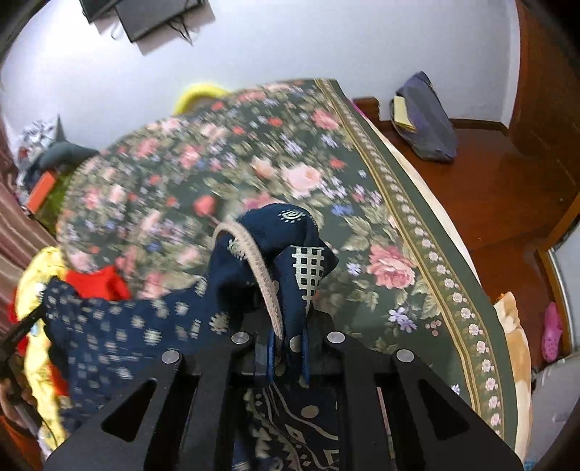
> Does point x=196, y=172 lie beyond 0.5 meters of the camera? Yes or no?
no
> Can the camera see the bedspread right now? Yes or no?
yes
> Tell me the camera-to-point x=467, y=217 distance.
around 0.707 meters
